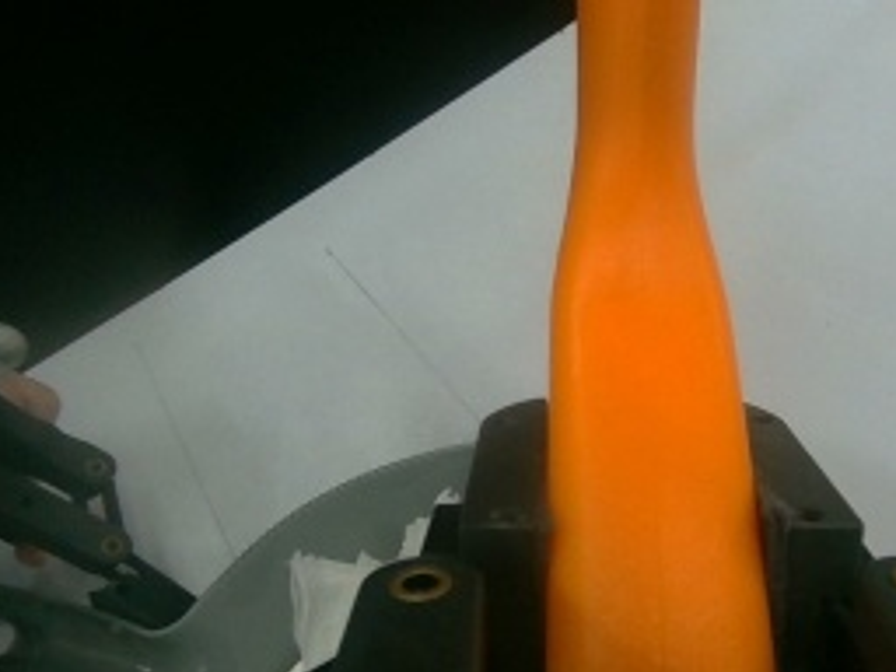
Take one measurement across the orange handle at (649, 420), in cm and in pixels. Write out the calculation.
True size ≈ 2.2 cm
Endpoints: (551, 420), (743, 420)
Size in pixels = 743 − 551 = 192 px
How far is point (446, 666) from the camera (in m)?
0.06
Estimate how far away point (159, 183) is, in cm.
36.9
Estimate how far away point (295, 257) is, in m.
0.34
